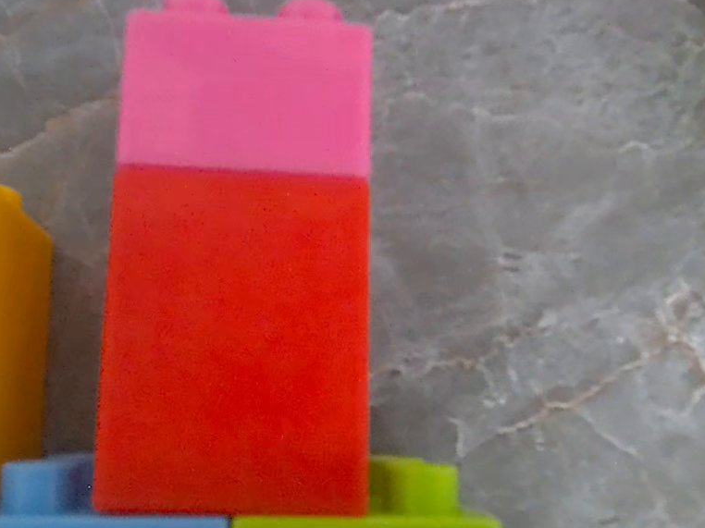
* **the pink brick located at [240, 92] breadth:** 1.9cm
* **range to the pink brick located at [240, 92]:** 7.9cm
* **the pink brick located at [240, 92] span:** 3.1cm
